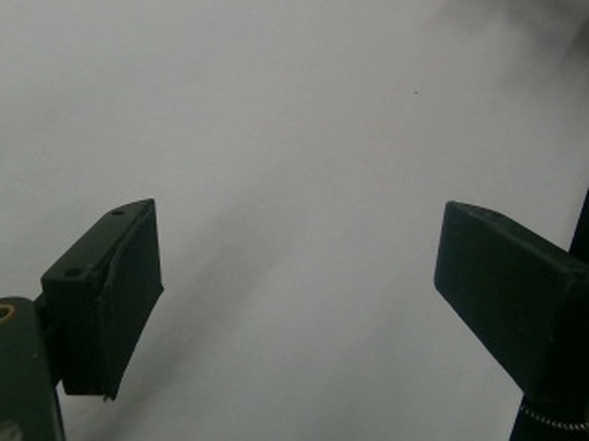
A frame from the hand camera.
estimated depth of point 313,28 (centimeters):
22.8
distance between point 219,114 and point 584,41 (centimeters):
30.3
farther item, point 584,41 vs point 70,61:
point 584,41
